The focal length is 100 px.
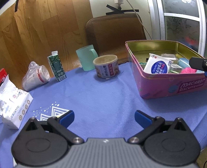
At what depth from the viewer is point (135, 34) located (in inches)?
19.11

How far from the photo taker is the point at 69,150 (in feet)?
0.158

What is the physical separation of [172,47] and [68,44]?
546 mm

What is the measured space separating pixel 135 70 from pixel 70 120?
0.202 meters

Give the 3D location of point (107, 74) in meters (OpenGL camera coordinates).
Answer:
(0.005, 0.046, -0.301)

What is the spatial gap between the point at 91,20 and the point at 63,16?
0.147m

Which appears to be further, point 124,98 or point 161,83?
point 124,98

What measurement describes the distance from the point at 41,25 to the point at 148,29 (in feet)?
2.152

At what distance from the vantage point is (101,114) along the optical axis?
0.656 feet

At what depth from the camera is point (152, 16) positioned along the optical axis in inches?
18.23

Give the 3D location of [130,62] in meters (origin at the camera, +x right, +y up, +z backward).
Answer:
(0.084, 0.091, -0.315)

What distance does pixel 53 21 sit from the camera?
0.337 m

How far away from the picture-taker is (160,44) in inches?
15.07

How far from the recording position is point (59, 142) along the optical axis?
52mm

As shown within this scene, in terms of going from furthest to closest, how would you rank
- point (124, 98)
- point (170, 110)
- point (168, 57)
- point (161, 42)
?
point (161, 42), point (168, 57), point (124, 98), point (170, 110)

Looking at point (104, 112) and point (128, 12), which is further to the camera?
point (128, 12)

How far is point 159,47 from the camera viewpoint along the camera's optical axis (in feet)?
1.298

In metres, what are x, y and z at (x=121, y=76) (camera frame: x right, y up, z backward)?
(0.046, 0.038, -0.297)

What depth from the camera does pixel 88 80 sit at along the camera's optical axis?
0.325 m

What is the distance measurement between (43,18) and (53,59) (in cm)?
25.8

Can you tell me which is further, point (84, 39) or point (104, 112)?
point (84, 39)

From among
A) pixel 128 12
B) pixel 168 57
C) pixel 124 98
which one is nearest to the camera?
pixel 124 98

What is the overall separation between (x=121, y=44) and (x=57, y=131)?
524mm
